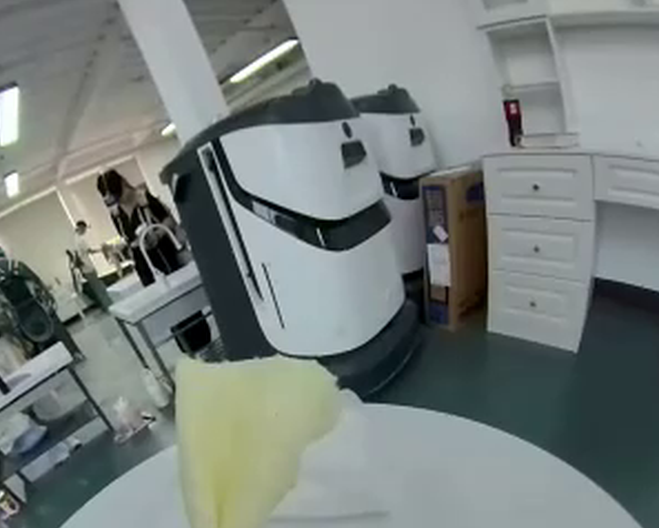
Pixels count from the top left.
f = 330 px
<question>Compute the norm of the vector from pixel x=234, y=187 to pixel x=176, y=336. Give it in meters. Roughly is fine.</question>
<answer>1.0 meters</answer>
<question>What's the camera's distance to pixel x=353, y=382 (meters)? Roughly is fine.</question>
<answer>1.1 meters</answer>
<question>From the camera, how far is pixel x=176, y=336 (meters)? Roughly is fine.</question>
<answer>1.7 meters</answer>
<question>Guess how far pixel x=1, y=205 is from the lens. Give it in meters. Roughly is fine.</question>
<answer>3.8 meters</answer>
